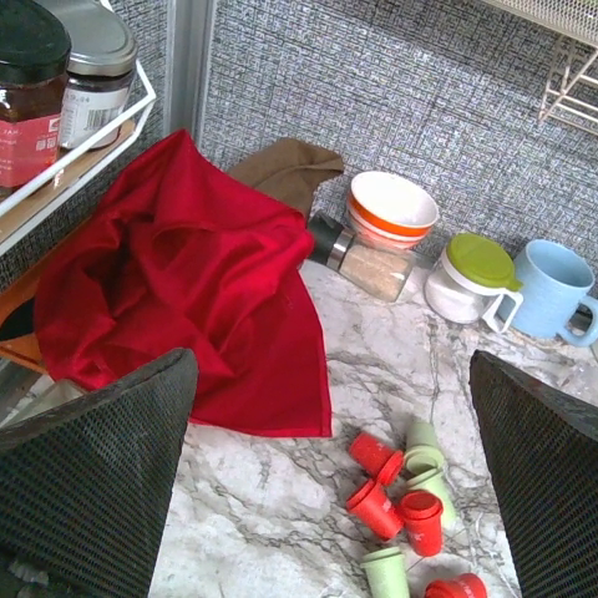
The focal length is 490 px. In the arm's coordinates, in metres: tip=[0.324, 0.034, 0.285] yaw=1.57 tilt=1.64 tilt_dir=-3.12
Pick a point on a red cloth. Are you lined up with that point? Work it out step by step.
Red cloth: pixel (185, 258)
Spot straight below the gripper: (219, 587)
Error right in the image ≈ -0.081 m
Error up in the image ≈ 0.254 m
Image right, in the arm's axes = (cos(yaw), sin(yaw)) = (cos(1.57), sin(1.57)) = (0.001, 1.000)
Image up, in the arm's axes = (-sin(yaw), cos(yaw)) = (-1.000, 0.001)
Move = error right · image right + error up · image up = -0.081 · (0.001, 1.000) + 0.254 · (-1.000, 0.001) = (-0.254, -0.081) m
Goal = tip + move = (0.324, 0.034) + (-0.254, -0.081) = (0.070, -0.047) m
Length of the move = √((-0.254)² + (-0.081)²) = 0.267 m
Lined up (within 0.02 m)? 0.267 ≥ 0.02, so no
